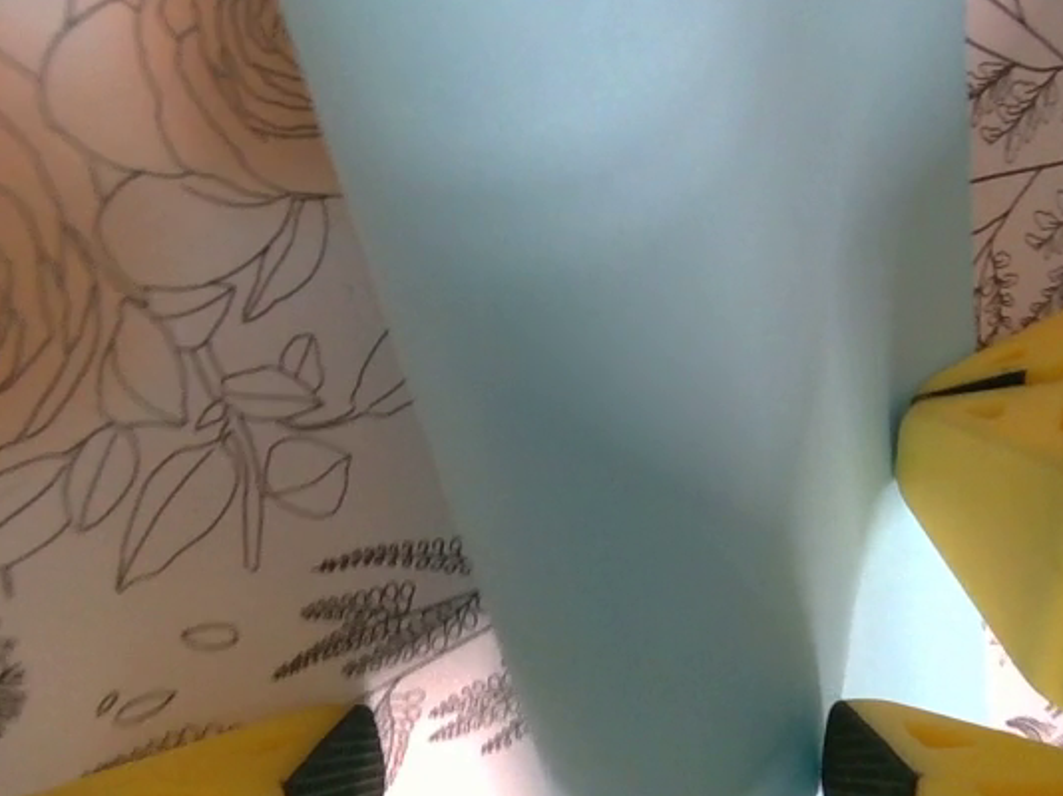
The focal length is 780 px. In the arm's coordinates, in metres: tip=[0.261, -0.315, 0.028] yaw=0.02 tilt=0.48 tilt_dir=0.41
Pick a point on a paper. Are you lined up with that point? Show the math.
Paper: at (639, 373)
Spot straight below the gripper: (565, 692)
Offset right in the image ≈ 0.008 m
Offset up in the image ≈ 0.043 m
Image right, in the arm's axes = (cos(yaw), sin(yaw)) = (cos(0.02), sin(0.02)) = (1.000, 0.020)
Image up, in the arm's axes = (-sin(yaw), cos(yaw)) = (-0.020, 1.000)
Move = offset right × image right + offset up × image up = 0.008 × (1.000, 0.020) + 0.043 × (-0.020, 1.000) = (0.007, 0.043) m
New position = tip + move = (0.261, -0.315) + (0.007, 0.043) = (0.268, -0.272) m
Length of the move = √(0.007² + 0.043²) = 0.044 m
Lined up (within 0.02 m)? 0.044 ≥ 0.02, so no
